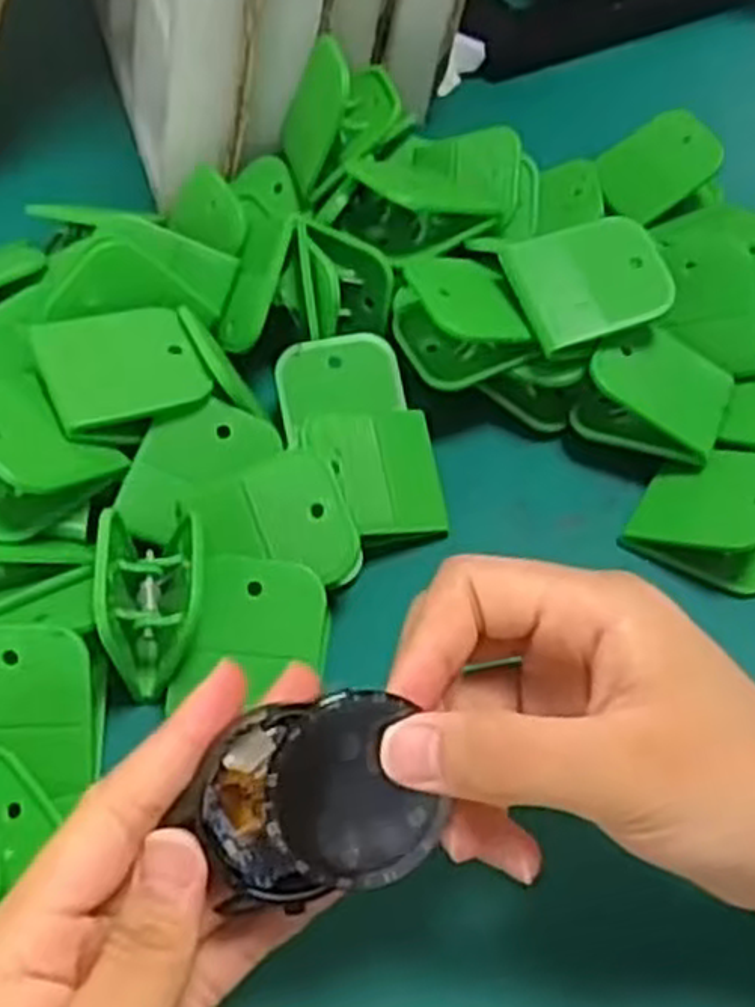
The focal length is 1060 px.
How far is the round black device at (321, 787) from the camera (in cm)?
24.2
